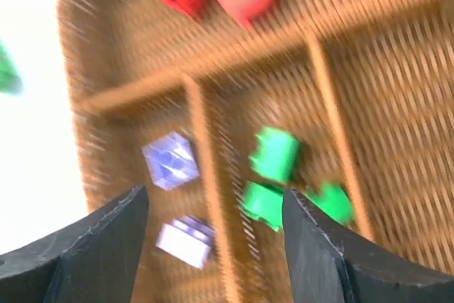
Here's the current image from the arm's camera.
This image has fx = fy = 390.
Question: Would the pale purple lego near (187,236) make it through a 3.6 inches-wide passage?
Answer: yes

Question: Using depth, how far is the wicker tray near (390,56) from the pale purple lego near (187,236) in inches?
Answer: 7.7

